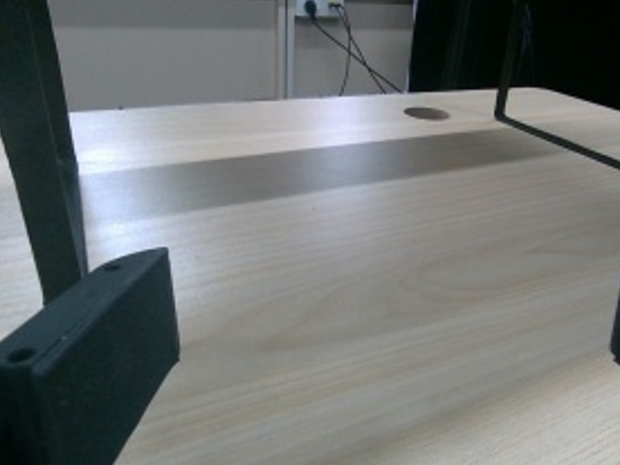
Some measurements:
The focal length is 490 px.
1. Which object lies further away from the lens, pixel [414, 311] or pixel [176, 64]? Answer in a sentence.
Measured from the camera, the farther of pixel [414, 311] and pixel [176, 64] is pixel [176, 64].
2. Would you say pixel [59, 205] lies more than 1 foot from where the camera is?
No.
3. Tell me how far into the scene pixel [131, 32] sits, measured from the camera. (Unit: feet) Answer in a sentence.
Pixel [131, 32] has a depth from the camera of 4.1 feet.
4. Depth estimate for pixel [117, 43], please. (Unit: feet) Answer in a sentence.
The camera sees pixel [117, 43] at a depth of 4.1 feet.
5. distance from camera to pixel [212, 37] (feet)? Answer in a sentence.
The camera is separated from pixel [212, 37] by 4.4 feet.
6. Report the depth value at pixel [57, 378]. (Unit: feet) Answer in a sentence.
Measured from the camera, pixel [57, 378] is 0.2 feet away.
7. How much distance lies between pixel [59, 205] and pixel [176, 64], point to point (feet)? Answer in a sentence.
Pixel [59, 205] and pixel [176, 64] are 4.2 feet apart.
